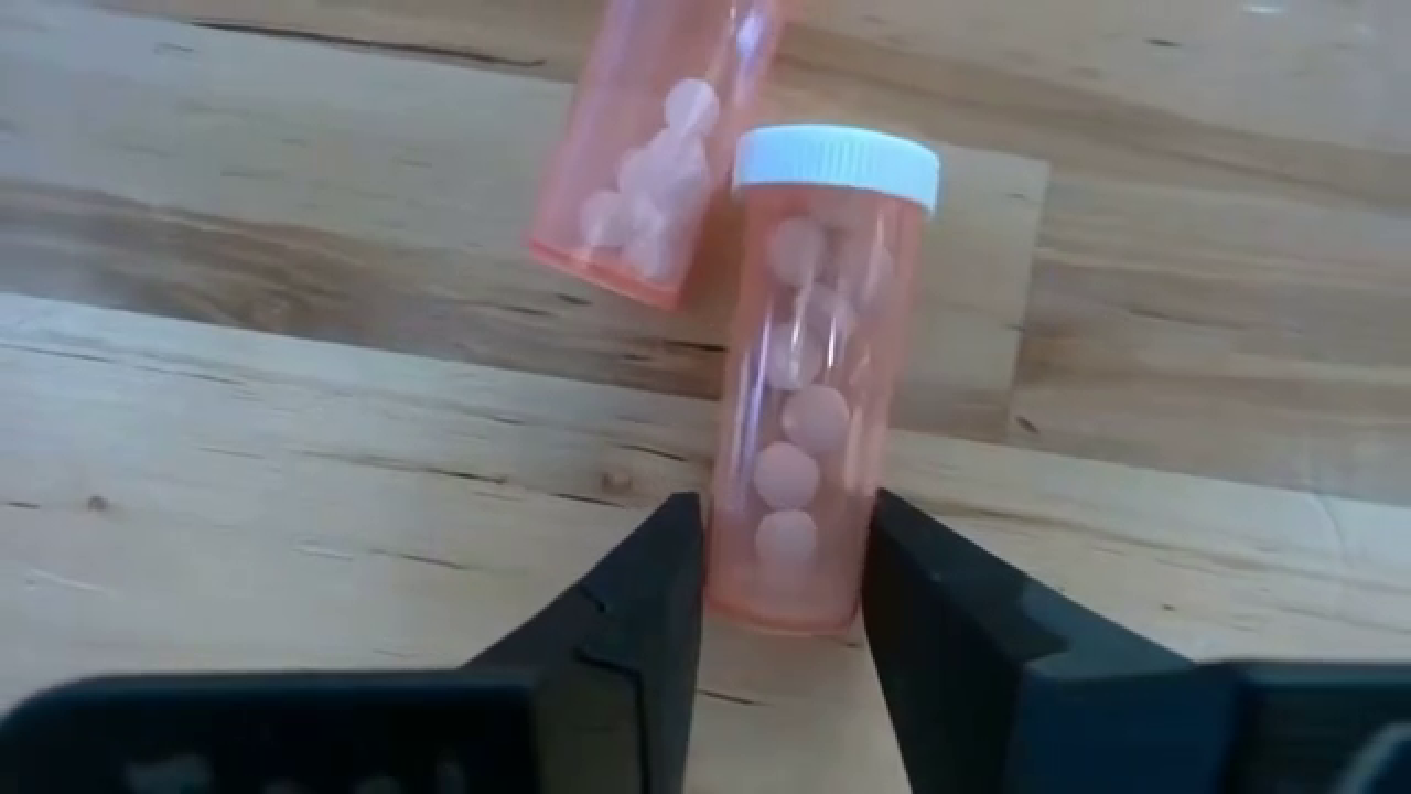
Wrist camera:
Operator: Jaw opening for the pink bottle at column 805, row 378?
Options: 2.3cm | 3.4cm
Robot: 2.3cm
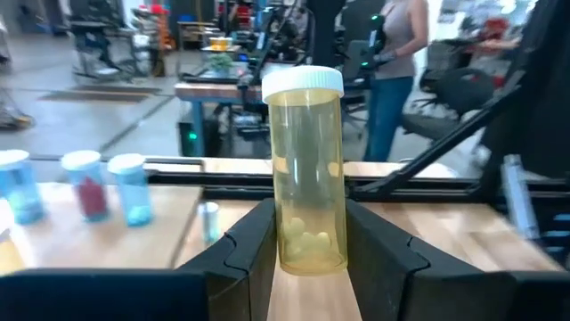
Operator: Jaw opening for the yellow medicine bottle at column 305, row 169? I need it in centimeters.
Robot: 2.4cm
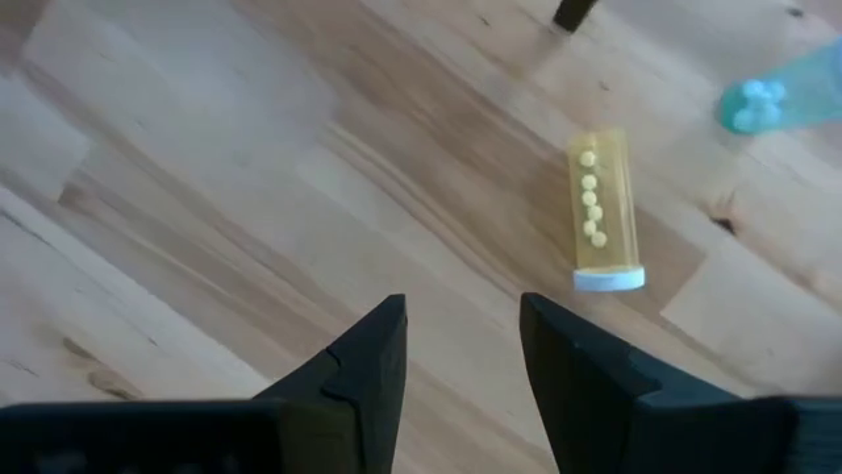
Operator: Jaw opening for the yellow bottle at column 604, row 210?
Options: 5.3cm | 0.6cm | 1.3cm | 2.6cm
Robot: 2.6cm
